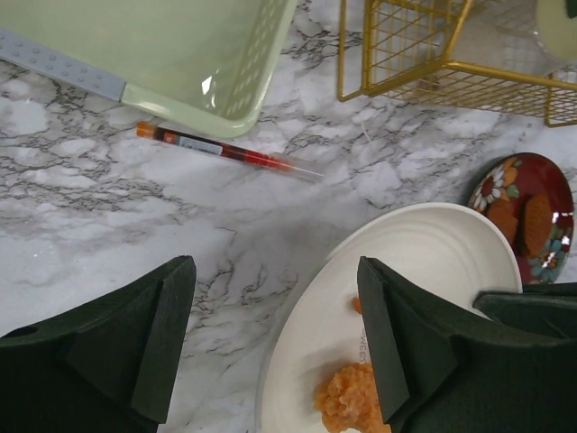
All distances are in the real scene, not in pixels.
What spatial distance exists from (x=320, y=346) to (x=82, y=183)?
0.620ft

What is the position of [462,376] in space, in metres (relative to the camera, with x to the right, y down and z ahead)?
(0.030, 0.027, 0.061)

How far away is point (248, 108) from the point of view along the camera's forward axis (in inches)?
7.46

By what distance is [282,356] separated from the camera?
191 millimetres

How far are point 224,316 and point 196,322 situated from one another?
0.070ft

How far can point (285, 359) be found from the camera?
0.193 m

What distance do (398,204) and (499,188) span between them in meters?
0.117

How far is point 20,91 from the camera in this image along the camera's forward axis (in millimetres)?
220

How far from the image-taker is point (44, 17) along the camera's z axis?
21.7 centimetres

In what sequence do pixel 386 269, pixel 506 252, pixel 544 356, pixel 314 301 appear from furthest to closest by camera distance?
pixel 506 252
pixel 314 301
pixel 386 269
pixel 544 356

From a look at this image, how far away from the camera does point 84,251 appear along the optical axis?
242mm

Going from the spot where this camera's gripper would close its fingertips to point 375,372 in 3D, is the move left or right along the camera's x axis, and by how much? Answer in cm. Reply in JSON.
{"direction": "right", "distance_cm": 3.6}

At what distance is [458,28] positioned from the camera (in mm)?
173

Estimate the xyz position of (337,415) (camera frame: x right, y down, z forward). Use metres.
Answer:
(0.025, 0.107, 0.193)

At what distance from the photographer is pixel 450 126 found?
1.103 feet

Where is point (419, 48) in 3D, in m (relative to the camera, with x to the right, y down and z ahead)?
(0.115, -0.155, 0.314)

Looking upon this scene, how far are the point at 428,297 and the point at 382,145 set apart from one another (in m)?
0.236

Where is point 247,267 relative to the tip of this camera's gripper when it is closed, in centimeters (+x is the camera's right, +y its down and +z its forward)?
(-2.8, 1.8, 13.4)

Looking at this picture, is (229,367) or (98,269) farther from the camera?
(229,367)

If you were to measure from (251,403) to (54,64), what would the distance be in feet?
0.903

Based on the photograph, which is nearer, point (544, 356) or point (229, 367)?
point (544, 356)

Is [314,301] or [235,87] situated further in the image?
[235,87]

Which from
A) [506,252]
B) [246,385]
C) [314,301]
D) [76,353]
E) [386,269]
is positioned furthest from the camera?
[246,385]

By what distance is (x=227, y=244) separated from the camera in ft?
0.903

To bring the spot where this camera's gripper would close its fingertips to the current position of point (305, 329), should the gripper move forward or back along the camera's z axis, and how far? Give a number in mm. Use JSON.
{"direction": "forward", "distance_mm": 48}

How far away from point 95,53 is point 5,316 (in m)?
0.182

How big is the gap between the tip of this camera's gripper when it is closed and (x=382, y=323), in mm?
53
